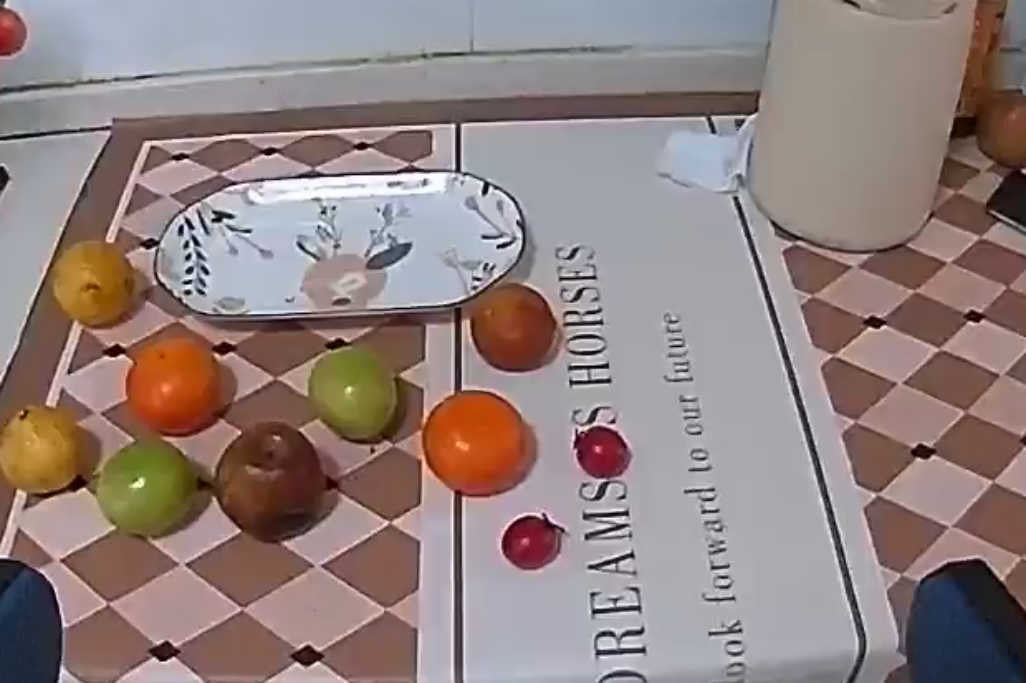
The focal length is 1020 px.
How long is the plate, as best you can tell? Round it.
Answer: 0.29 m
